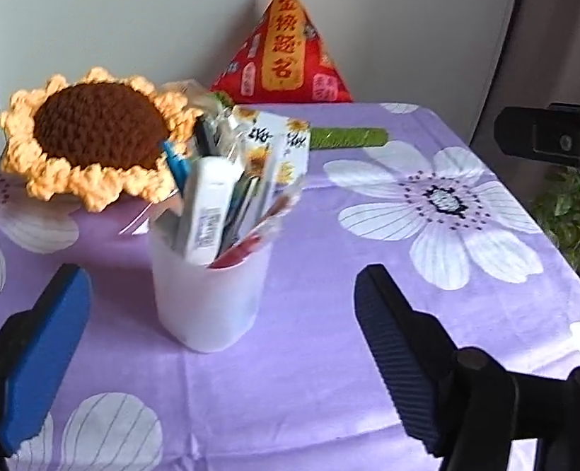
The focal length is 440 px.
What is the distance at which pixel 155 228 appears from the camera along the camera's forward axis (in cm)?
24.4

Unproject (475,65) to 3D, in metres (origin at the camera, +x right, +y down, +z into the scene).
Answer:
(0.440, -0.367, 0.880)

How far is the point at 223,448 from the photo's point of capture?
0.806 ft

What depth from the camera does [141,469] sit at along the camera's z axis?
0.735ft

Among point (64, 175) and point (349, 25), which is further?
point (349, 25)

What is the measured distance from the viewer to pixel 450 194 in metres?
0.47

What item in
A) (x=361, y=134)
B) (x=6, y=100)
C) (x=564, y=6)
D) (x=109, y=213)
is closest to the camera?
(x=109, y=213)

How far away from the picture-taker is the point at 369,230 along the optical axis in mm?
413

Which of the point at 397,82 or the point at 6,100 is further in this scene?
the point at 397,82

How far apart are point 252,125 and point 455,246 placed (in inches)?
9.76

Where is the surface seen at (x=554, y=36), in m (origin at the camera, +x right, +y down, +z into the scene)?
(0.609, -0.399, 0.760)

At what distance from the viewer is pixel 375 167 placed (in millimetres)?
487

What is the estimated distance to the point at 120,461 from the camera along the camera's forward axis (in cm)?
22.4

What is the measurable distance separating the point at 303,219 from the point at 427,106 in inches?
25.43

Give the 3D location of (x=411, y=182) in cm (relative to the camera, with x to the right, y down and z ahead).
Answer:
(13.8, -5.6, 47.7)

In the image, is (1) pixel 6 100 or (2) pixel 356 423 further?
(1) pixel 6 100

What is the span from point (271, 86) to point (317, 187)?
231mm

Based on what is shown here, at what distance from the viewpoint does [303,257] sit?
376 mm

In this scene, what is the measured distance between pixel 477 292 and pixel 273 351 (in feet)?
0.65

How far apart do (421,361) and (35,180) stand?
337 millimetres

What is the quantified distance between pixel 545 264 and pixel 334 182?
25.3 cm

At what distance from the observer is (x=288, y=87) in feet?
1.96

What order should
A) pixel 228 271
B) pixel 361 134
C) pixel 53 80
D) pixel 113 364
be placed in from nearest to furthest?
1. pixel 228 271
2. pixel 113 364
3. pixel 53 80
4. pixel 361 134
